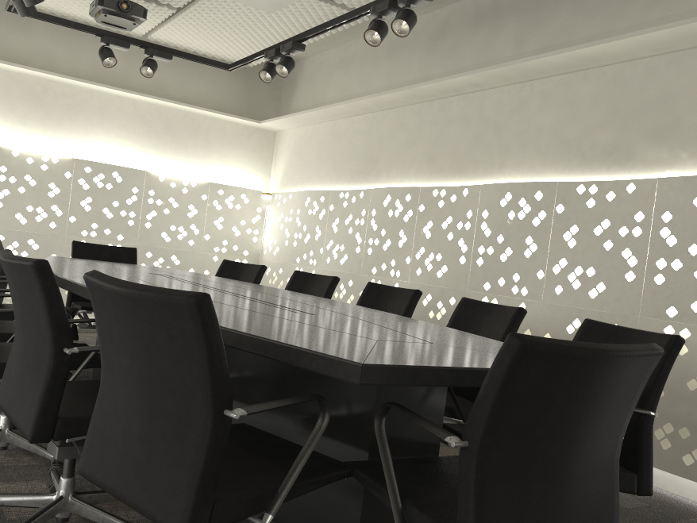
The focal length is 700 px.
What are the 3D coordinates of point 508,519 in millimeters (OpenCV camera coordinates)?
(291, 469, 1272)

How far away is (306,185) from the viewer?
6.32 m

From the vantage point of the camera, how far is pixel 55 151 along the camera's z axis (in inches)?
232

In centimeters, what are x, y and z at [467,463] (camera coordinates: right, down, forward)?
(21, 36, 127)

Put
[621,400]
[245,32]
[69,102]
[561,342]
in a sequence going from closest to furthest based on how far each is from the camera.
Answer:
[561,342] < [621,400] < [245,32] < [69,102]

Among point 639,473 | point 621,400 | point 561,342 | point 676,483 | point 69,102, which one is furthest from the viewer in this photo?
point 69,102

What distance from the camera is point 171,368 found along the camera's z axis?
4.27 ft

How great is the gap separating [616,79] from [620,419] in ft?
8.74

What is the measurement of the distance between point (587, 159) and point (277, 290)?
1.76 m

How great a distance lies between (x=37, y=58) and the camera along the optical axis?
579 cm

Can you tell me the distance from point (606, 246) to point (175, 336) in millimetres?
2810

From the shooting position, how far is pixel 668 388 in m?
3.13

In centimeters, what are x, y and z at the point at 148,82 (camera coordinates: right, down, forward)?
(-178, -159, 627)

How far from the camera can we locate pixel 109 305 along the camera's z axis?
1.40 metres

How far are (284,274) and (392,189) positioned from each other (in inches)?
67.0

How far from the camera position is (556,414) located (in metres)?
1.29

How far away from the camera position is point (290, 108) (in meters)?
6.75

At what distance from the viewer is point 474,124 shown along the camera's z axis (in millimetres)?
4510

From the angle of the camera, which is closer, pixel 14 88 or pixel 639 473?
pixel 639 473

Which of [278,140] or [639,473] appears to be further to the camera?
[278,140]

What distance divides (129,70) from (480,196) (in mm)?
3551

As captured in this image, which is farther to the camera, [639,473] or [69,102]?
[69,102]

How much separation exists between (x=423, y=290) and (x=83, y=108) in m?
3.42
